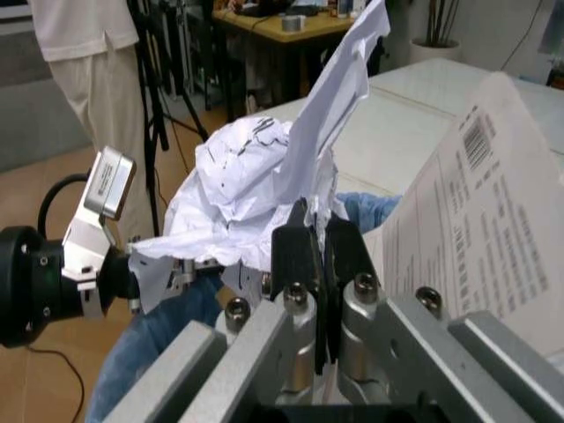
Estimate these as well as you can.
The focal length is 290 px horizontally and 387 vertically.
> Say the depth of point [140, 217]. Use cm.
114.5 centimeters from the camera.
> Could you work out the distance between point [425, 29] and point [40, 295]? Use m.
Straight line: 3.000 meters.
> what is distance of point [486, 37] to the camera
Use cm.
214.5 centimeters.
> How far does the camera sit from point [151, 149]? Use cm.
That's 111.7 centimeters.
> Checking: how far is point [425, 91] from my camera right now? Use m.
Somewhere near 0.774 meters.
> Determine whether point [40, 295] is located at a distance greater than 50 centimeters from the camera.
nope
